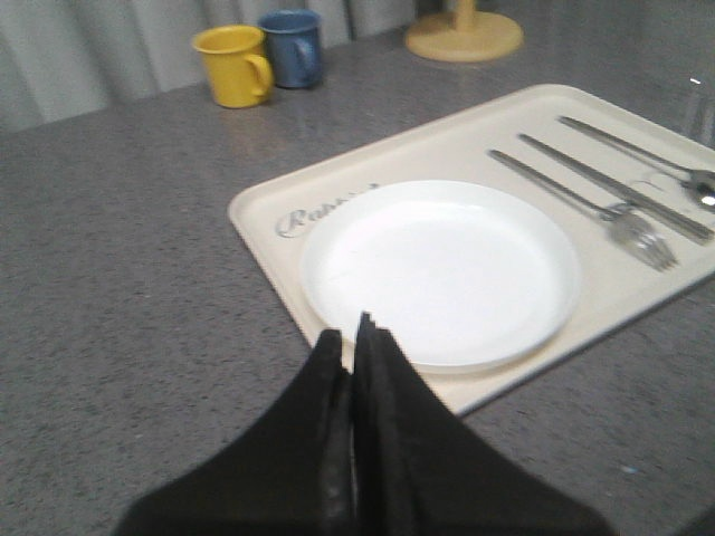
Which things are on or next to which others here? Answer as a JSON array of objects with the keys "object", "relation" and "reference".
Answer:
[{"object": "white plate", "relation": "on", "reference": "beige tray"}, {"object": "fork", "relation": "on", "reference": "beige tray"}, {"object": "knife", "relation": "on", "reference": "beige tray"}, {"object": "spoon", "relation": "on", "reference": "beige tray"}, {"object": "knife", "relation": "next to", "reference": "fork"}, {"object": "yellow mug", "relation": "next to", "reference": "blue mug"}, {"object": "beige tray", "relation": "on", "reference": "dark speckled countertop"}]
Depth reading at the spot at (54,484), in cm? Answer in a sentence.
Answer:
Along the camera's viewing axis, the spot at (54,484) is 29.3 cm out.
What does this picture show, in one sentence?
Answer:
A beige tray holding a white plate and silver cutlery sits on a dark speckled countertop, with a yellow mug, a blue mug and a round wooden base behind it and a dark gripper in the foreground.
The spot at (356,135) closer than the spot at (441,179)? Write 1 for yes and 0 for no.
Answer:
0
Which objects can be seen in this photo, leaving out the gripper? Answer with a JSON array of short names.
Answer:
["beige tray", "white plate", "fork", "knife", "spoon", "yellow mug", "blue mug", "round wooden base", "dark speckled countertop"]
i need the depth for the plate at pixel (441,269)
Report lengths in cm. Answer in a sentence.
Answer:
Judging by eye, the plate at pixel (441,269) is 38.7 cm from the camera.
